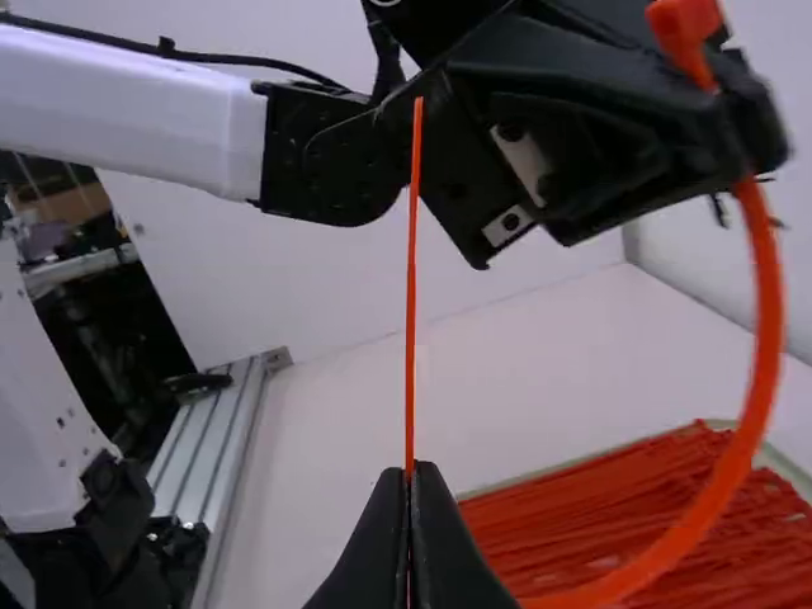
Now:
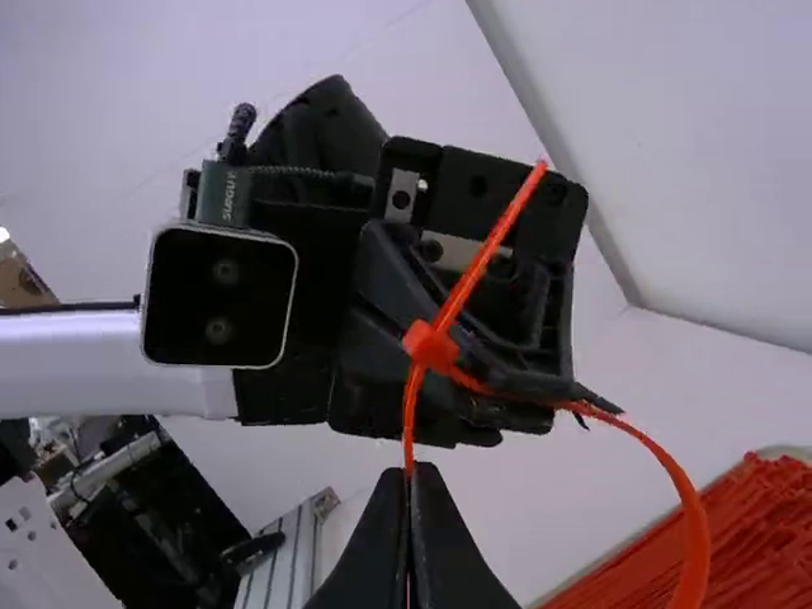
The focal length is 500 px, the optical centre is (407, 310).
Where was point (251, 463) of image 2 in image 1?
[214, 303]
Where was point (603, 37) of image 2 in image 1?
out of view
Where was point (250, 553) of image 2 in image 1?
[195, 387]
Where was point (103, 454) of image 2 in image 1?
[56, 258]
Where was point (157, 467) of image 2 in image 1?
[110, 285]
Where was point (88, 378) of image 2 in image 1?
[92, 138]
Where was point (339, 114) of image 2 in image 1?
moved
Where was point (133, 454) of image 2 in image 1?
[87, 266]
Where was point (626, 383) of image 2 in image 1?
[600, 330]
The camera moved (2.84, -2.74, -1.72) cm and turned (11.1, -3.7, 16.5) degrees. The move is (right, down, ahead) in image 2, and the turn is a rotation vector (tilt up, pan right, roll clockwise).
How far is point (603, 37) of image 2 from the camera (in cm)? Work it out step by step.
Match in image 1: out of view, so can't triangulate
Estimated depth: about 60.6 cm
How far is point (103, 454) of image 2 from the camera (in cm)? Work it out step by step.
Match in image 1: (56, 258)
Lens distortion: small
Corrected for the turn = (56, 258) rotated by (-11.1, 3.7, -16.5) degrees = (110, 449)
Parallax in x = 110 - 103 = 7 px, too small to triangulate
Estimated depth: about 167.5 cm
